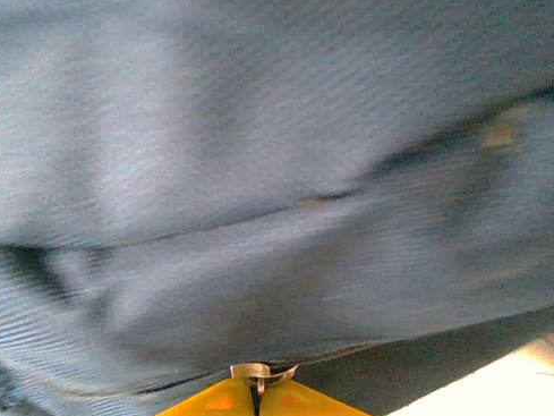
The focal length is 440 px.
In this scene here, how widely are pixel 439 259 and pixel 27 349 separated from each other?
0.224 feet

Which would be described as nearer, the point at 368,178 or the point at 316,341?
the point at 368,178

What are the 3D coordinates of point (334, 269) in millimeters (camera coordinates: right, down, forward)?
(8, 9, 66)

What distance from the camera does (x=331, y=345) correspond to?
79 mm

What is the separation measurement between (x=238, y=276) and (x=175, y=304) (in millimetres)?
11

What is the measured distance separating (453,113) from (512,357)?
14.7 cm

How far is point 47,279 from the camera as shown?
68mm

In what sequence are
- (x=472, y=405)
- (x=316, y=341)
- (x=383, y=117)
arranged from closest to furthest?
1. (x=383, y=117)
2. (x=316, y=341)
3. (x=472, y=405)

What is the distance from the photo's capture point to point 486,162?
0.060m

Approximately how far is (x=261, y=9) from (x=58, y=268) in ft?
0.160

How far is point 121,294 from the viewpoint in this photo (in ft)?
0.216

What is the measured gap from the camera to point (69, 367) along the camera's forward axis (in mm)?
73

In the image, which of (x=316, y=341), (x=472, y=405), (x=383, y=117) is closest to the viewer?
(x=383, y=117)

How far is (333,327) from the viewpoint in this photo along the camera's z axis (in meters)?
0.075

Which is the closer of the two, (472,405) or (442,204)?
(442,204)

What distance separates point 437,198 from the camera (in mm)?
60

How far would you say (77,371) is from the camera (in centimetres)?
7.3

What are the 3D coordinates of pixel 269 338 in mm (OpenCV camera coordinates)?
(-1, 23, 76)

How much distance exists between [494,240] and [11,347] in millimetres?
79

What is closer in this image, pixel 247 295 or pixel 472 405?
pixel 247 295

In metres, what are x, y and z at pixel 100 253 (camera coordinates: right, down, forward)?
(-0.027, 0.007, 0.066)

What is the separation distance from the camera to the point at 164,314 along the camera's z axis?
67mm
